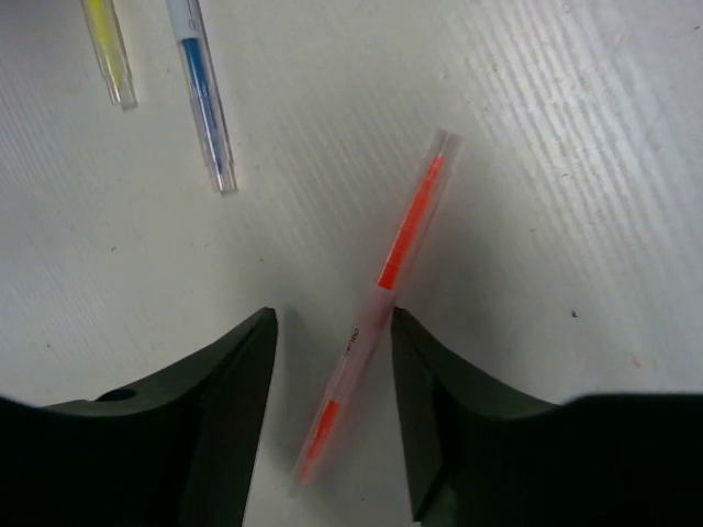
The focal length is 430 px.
[request] Need the farther of point (441, 381) and point (56, 153) from the camera.
[reply] Point (56, 153).
[request] Looking at this photo, is point (562, 129) farther from the camera than point (171, 271)? Reply YES or NO.
[reply] NO.
[request] Along the viewing direction, how far away is point (671, 201)? A rough figure will do. Don't use digits.
[reply] One hundred twenty-three millimetres.
[request] What is the distance between the camera and point (414, 456)? A rough figure will do. Don't use digits.
[reply] One hundred one millimetres.
